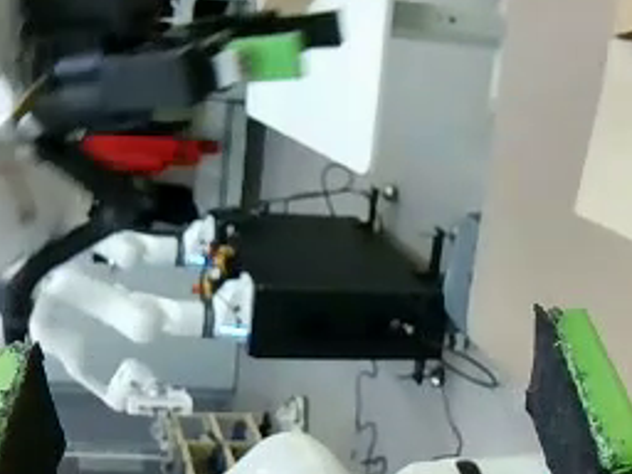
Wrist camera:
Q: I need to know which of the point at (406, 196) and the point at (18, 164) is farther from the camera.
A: The point at (406, 196).
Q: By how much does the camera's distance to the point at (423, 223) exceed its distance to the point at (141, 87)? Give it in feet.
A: 9.0 ft.
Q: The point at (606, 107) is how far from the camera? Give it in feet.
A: 1.9 ft.
